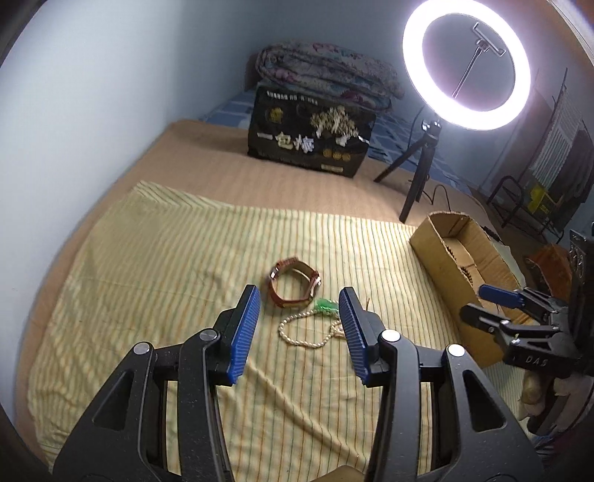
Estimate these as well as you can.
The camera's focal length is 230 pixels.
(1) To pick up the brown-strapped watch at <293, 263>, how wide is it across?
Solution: 5.5 cm
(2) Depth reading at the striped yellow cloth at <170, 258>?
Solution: 24.1 cm
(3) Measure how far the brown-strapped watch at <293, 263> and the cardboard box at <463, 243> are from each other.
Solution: 37.6 cm
